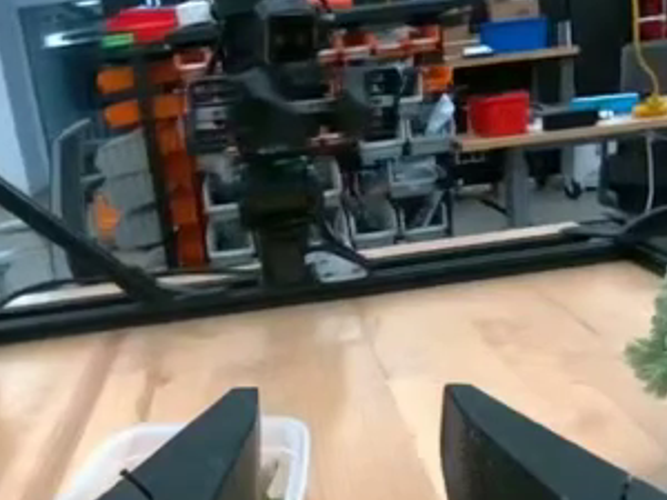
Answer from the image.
Is it the spot at (12, 118) or the spot at (12, 376) that's closer to the camera?
Answer: The spot at (12, 376) is closer.
Please determine whether the spot at (474, 310) is closer to the camera than the spot at (519, 12).
Answer: yes
How much larger is the depth of the spot at (492, 7) than that of the spot at (485, 245)?
Answer: by 387 cm
the depth at the spot at (441, 141)?
Answer: It's about 240 cm away.
Judging from the image, how far is the spot at (12, 376) from the spot at (519, 12)?
Answer: Best guess: 463 cm.
